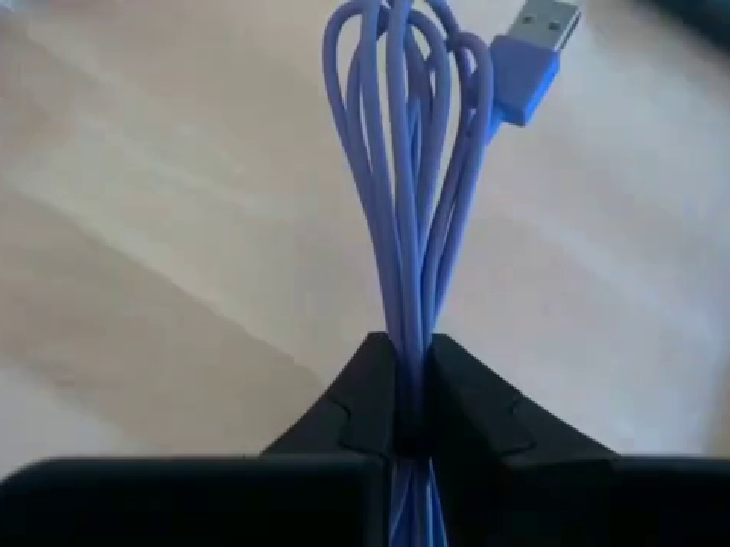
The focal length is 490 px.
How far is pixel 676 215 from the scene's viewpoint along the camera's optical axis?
231 millimetres

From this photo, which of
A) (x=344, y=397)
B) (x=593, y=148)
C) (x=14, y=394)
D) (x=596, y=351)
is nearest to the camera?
(x=344, y=397)

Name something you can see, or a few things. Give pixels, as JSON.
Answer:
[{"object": "purple usb cable", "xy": [405, 199]}]

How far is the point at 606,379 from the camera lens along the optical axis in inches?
7.92

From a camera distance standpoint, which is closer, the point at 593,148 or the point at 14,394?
the point at 14,394

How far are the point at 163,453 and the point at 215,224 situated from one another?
3.17 inches

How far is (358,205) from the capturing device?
0.196 meters

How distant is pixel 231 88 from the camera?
19.7 cm

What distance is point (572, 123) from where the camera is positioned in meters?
0.231

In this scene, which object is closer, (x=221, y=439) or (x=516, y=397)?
(x=516, y=397)

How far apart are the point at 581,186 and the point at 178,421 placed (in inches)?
7.56

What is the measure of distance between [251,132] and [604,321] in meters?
0.165

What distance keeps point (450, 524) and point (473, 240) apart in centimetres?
13.8

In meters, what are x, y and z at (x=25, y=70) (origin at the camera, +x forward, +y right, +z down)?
(0.181, -0.126, -0.075)

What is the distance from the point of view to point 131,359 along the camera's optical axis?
0.165 meters

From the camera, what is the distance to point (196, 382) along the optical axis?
0.167m

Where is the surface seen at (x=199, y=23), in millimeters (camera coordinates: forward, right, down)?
(201, -68, -103)

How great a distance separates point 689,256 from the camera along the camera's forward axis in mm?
226
